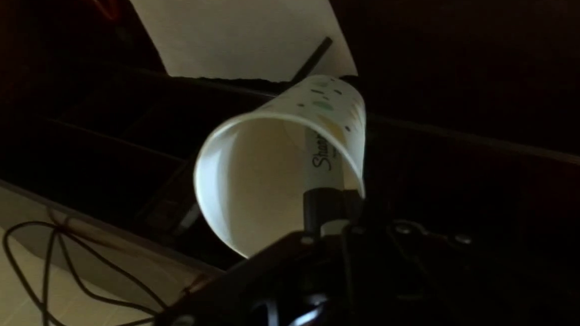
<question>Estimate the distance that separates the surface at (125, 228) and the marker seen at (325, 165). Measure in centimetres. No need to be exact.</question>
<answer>28cm.</answer>
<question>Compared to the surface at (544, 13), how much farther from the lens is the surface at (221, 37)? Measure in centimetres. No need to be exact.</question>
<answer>17cm.</answer>
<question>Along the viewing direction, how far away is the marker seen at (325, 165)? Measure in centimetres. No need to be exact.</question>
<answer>17cm.</answer>
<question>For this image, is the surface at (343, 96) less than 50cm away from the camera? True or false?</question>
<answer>True.</answer>
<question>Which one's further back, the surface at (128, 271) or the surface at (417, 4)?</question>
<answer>The surface at (128, 271).</answer>
